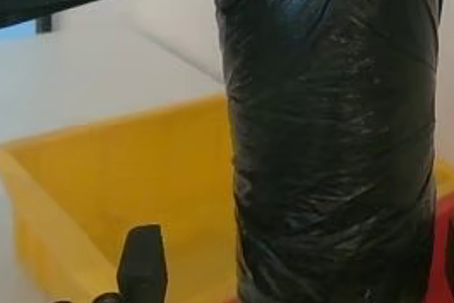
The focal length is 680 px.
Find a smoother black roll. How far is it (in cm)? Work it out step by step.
Location: (331, 41)
Edges: (226, 67), (436, 62)
Apparent size = √((436 − 226)² + (67 − 62)²) = 210 px
True size ≈ 4.1 cm
Distance = focal length × true size ÷ apparent size = 680 × 4.1 ÷ 210 = 13.3 cm
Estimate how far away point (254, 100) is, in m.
0.132
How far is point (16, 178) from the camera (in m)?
0.358
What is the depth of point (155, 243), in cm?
16.4
